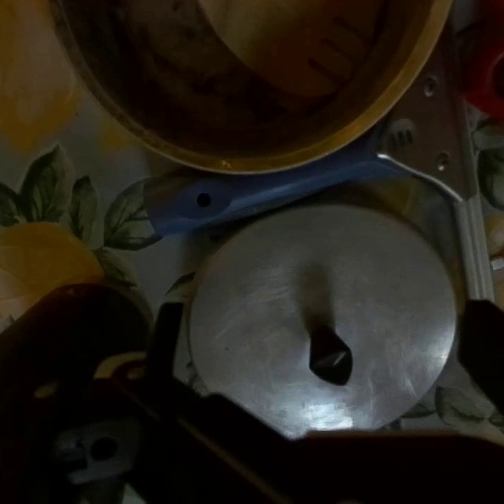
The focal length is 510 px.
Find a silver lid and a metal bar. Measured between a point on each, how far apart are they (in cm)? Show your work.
Silver lid: at (262, 301), depth ≈ 27.9 cm
Metal bar: at (476, 244), depth ≈ 28.5 cm
Gap across the image ≈ 12.3 cm
Depth gap = 28.5 - 27.9 = 0.6 cm
Total distance = √(gap across the image² + depth gap²) = √(12.3² + 0.6²) = 12.3 cm
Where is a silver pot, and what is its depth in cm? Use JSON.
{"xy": [227, 164], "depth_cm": 22.7}
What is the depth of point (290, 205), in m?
0.266
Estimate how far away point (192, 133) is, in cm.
24.7
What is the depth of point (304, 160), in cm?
22.3
